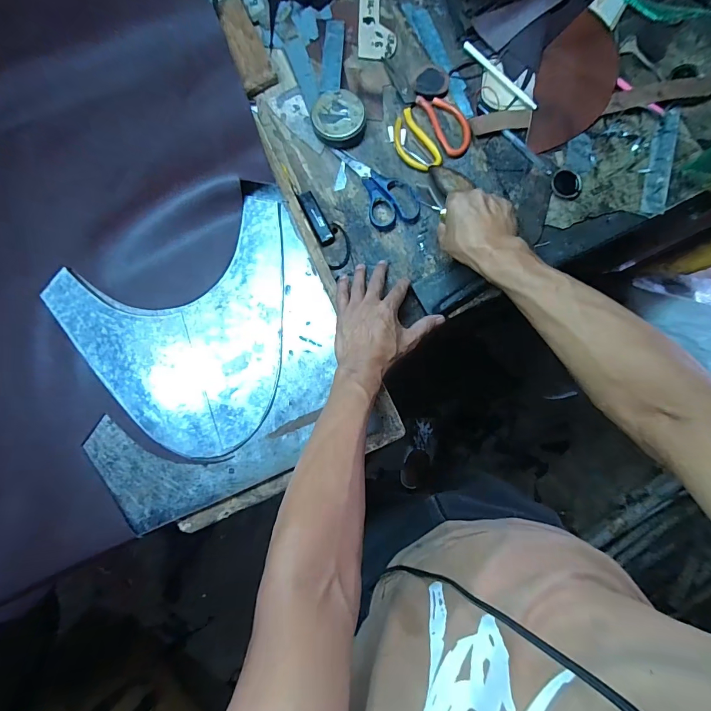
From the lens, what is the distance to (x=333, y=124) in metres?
0.53

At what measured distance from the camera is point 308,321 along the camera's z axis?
496mm

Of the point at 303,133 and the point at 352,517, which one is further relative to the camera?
the point at 303,133

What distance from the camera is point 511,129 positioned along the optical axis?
54.7cm

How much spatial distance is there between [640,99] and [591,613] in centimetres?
64.8

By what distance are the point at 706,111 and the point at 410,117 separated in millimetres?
431

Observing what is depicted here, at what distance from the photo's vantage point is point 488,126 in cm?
54.5

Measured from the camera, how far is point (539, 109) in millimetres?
543

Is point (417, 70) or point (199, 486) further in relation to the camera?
point (417, 70)

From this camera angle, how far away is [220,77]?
0.54 metres

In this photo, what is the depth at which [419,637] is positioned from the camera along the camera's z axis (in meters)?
0.30

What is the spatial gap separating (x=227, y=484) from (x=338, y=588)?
0.872 ft

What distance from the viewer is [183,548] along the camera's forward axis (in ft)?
4.49

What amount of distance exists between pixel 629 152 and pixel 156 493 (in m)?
0.81

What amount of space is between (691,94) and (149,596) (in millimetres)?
1847

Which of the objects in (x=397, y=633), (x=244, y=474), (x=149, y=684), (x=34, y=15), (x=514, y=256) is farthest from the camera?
(x=149, y=684)

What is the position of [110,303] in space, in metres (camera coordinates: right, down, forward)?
(-0.337, -0.071, 0.522)

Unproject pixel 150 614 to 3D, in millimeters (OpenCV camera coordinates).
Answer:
(-690, 871, 1274)

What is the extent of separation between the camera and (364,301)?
47.1 cm

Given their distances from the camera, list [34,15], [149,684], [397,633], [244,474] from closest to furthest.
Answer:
[397,633], [244,474], [34,15], [149,684]

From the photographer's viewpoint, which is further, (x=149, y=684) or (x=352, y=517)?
(x=149, y=684)

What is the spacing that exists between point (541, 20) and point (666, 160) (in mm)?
273

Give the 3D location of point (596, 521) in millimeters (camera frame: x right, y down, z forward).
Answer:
(841, 583, 1300)
